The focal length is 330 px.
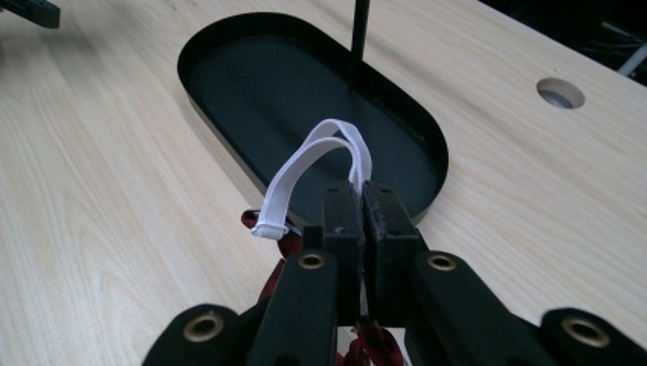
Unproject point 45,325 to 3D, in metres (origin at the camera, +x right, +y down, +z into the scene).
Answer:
(-0.183, 0.094, 0.217)

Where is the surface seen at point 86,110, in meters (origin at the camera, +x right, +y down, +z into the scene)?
(-0.234, -0.071, 0.325)

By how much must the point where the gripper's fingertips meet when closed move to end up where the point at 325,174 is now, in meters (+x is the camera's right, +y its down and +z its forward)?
(-0.006, -0.014, 0.172)

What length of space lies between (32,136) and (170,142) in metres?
0.13

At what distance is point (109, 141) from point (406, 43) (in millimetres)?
338

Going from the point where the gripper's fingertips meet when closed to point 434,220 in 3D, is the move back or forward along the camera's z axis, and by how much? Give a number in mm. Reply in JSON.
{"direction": "forward", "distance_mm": 154}

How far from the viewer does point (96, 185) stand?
0.28m

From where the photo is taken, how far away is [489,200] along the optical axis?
0.913ft

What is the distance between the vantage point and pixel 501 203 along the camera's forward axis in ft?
0.91

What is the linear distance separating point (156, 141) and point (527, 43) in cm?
43.7

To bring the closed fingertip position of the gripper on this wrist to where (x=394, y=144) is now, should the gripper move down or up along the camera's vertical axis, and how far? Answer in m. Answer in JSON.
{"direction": "up", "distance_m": 0.042}

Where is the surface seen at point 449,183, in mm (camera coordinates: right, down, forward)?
(109, 1, 287)

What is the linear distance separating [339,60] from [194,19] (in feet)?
0.68

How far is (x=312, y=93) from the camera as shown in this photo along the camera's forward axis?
0.34 metres

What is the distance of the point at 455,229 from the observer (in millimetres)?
263

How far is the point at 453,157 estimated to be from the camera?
0.993 feet

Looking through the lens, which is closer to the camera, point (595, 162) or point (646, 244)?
point (646, 244)

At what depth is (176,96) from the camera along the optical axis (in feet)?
1.11

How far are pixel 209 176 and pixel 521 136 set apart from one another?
294mm

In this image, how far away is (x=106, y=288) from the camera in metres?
0.23

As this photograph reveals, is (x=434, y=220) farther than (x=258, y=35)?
No

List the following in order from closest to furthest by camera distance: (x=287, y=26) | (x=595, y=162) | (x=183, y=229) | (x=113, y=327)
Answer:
(x=113, y=327) → (x=183, y=229) → (x=595, y=162) → (x=287, y=26)

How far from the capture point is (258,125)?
12.39 inches

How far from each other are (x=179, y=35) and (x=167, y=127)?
149mm

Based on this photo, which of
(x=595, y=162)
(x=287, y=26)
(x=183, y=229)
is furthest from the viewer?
(x=287, y=26)

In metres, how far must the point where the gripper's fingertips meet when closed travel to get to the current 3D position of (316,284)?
0.05
